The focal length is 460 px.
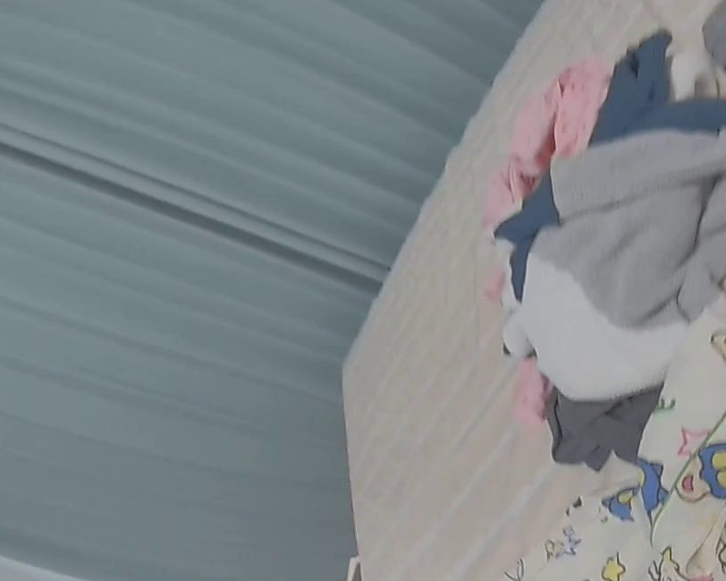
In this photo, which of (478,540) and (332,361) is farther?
(332,361)

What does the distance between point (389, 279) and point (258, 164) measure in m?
0.465

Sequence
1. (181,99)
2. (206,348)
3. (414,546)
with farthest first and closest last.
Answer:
(206,348) > (181,99) > (414,546)

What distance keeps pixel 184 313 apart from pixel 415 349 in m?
0.829

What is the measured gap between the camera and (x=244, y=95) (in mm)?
1194

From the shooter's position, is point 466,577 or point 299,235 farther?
point 299,235

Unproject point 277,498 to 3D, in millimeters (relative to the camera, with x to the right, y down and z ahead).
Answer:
(-345, 751, 1646)

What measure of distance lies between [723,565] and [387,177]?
1222 millimetres

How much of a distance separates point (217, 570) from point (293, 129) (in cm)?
164.2

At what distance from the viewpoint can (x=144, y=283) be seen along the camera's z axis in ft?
4.388

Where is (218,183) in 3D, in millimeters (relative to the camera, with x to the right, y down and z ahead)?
(-385, -281, 1250)

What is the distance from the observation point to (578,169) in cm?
33.6

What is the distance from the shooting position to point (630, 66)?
0.335 m

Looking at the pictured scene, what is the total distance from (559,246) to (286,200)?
102.7 cm

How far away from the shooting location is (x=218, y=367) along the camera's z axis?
1.455m

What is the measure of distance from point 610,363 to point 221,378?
135.2 centimetres

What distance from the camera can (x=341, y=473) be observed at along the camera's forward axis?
1643mm

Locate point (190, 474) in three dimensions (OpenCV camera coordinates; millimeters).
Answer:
(-633, 619, 1567)

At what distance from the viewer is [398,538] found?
25.36 inches

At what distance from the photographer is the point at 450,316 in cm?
73.6

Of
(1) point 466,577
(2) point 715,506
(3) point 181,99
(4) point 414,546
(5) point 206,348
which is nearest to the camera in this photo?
(2) point 715,506

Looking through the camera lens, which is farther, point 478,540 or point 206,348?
point 206,348

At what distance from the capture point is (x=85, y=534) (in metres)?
1.571
